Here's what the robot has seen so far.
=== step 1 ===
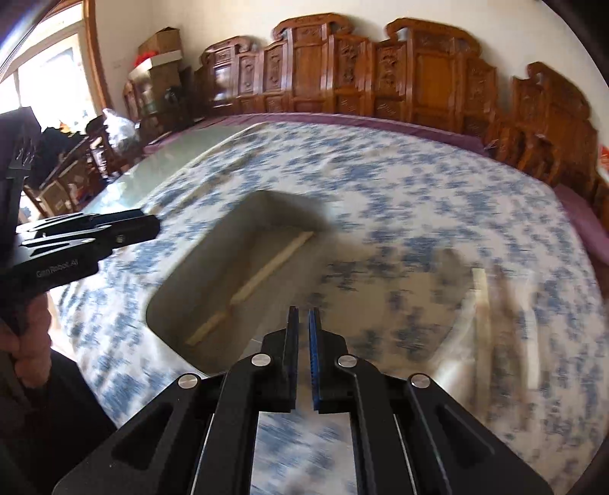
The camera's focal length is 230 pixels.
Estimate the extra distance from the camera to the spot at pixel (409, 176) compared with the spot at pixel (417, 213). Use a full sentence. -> The distance from the camera to the spot at pixel (409, 176) exceeds that to the spot at pixel (417, 213) by 3.0 inches.
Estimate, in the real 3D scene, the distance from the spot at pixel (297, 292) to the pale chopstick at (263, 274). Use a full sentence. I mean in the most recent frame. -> The spot at pixel (297, 292) and the pale chopstick at (263, 274) are 1.8 inches apart.
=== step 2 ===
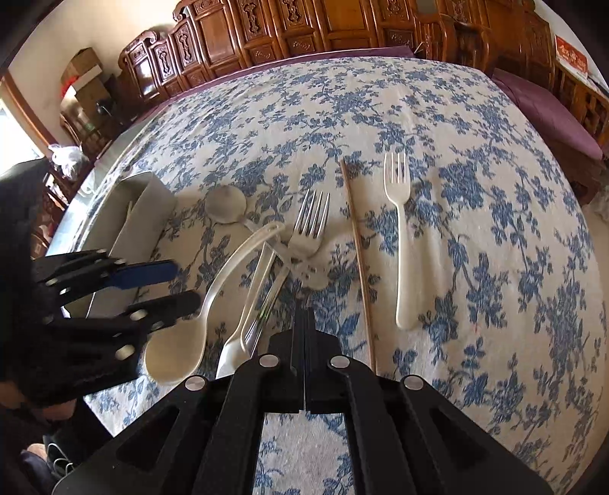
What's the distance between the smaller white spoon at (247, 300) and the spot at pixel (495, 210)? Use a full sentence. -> The vector from the smaller white spoon at (247, 300) to the spot at pixel (495, 210) has a length of 9.3 inches.
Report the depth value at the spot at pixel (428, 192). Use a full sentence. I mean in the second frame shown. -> The z-distance from the camera to the spot at pixel (428, 192) is 7.3 inches.
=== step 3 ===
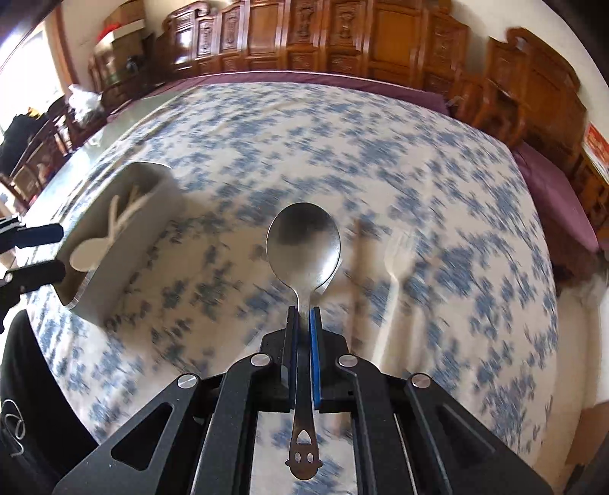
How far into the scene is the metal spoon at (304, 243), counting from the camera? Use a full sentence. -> As far as I can tell, the metal spoon at (304, 243) is 5.6 inches from the camera.
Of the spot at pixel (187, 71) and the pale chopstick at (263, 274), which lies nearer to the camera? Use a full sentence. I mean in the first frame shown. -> Of the spot at pixel (187, 71) and the pale chopstick at (263, 274), nearest the camera position is the pale chopstick at (263, 274).
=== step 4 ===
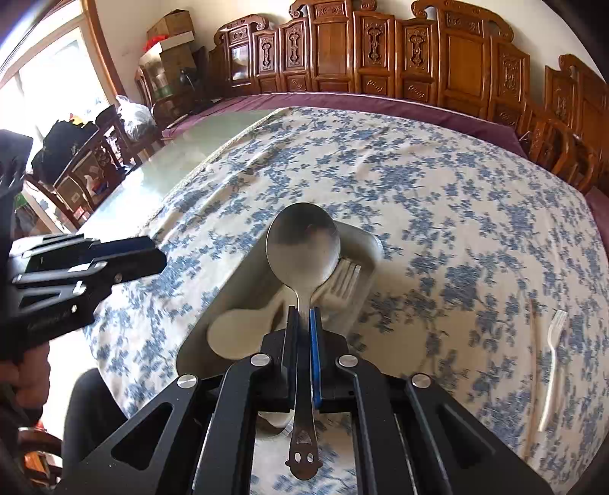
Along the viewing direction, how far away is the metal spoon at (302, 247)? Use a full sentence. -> Along the camera's viewing axis, the metal spoon at (302, 247) is 5.5 inches out.
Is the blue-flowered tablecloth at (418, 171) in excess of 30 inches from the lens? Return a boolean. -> False
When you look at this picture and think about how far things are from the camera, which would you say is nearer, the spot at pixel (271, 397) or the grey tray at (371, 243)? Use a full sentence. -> Of the grey tray at (371, 243) and the spot at pixel (271, 397), the one nearer the lens is the spot at pixel (271, 397).
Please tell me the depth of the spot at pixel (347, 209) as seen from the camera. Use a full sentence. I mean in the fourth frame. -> Relative to the camera, the spot at pixel (347, 209) sits at a depth of 12.7 inches.
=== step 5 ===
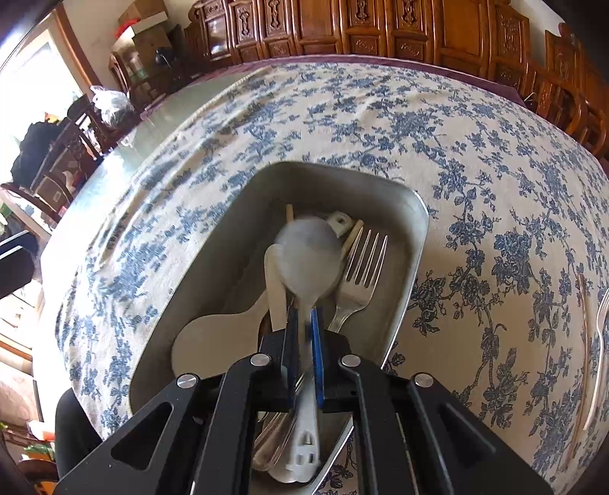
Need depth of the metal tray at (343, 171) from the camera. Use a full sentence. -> In camera coordinates, the metal tray at (343, 171) has a depth of 5.9 inches.
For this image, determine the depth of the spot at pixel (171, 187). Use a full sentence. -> From the viewpoint of this photo, the spot at pixel (171, 187) is 10.7 inches away.
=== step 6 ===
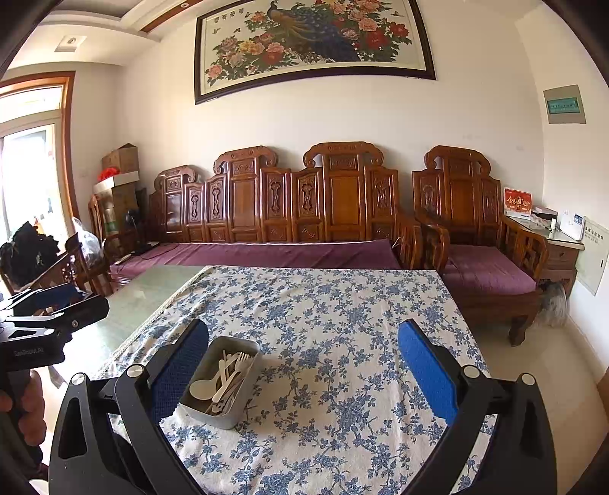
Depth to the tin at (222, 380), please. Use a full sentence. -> From where the picture was taken, the tin at (222, 380) is about 16.6 inches away.
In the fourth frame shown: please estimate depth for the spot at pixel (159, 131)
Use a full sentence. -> Relative to the camera, the spot at pixel (159, 131) sits at a depth of 50.3 inches.
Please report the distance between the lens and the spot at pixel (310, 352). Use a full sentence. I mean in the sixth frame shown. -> The depth at the spot at pixel (310, 352) is 20.6 inches.
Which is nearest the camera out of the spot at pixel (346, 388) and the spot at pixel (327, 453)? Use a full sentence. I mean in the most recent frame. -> In the comparison between the spot at pixel (346, 388) and the spot at pixel (327, 453), the closer to the camera is the spot at pixel (327, 453).
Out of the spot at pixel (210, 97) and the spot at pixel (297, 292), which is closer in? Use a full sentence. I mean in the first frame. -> Weighing the spot at pixel (210, 97) against the spot at pixel (297, 292) for camera distance, the nearer is the spot at pixel (297, 292).
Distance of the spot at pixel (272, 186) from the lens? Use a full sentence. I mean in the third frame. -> The spot at pixel (272, 186) appears at a camera distance of 11.0 inches.
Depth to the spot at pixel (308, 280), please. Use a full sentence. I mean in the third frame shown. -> The spot at pixel (308, 280) lies at roughly 5.3 inches from the camera.
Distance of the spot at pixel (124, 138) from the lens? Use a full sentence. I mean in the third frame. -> The estimated depth of the spot at pixel (124, 138) from the camera is 17.3 inches.
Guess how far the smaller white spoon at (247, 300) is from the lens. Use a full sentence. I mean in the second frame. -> The distance between the lens and the smaller white spoon at (247, 300) is 7.1 inches.
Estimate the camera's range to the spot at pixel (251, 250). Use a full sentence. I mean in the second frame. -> The distance between the lens and the spot at pixel (251, 250) is 7.8 inches.
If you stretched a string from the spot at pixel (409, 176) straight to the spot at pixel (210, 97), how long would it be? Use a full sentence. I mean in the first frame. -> In the real scene, the spot at pixel (409, 176) and the spot at pixel (210, 97) are separated by 69.7 inches, point to point.
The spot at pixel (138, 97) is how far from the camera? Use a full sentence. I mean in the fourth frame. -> Seen from the camera, the spot at pixel (138, 97) lies at a depth of 48.1 inches.
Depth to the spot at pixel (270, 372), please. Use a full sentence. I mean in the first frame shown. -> The distance from the camera to the spot at pixel (270, 372) comes out to 3.0 inches.
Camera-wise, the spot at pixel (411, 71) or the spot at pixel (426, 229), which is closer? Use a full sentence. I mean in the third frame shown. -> Of the spot at pixel (411, 71) and the spot at pixel (426, 229), the lower depth value goes to the spot at pixel (426, 229).
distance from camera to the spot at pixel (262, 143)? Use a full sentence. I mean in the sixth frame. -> Seen from the camera, the spot at pixel (262, 143) lies at a depth of 59.9 inches.
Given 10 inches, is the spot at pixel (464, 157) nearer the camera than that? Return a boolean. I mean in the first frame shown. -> False
